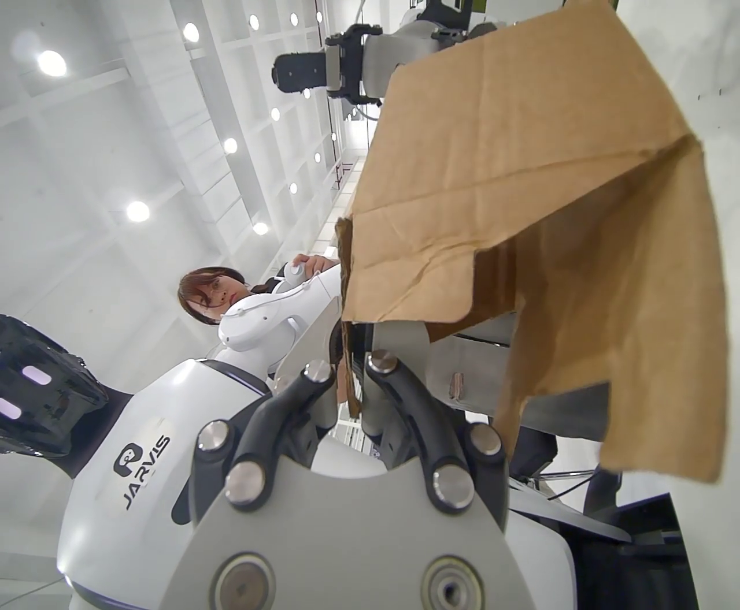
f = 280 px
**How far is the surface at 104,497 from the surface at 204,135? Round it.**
472 cm.

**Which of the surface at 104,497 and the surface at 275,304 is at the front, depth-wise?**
The surface at 104,497.

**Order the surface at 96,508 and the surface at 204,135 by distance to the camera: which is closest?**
The surface at 96,508.

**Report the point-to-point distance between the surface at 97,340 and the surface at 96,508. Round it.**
407 cm.

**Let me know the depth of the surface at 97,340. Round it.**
306 cm.

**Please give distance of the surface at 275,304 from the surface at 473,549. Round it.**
46 cm.

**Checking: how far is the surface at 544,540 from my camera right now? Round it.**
32 cm.

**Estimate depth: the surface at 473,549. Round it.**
5 cm.

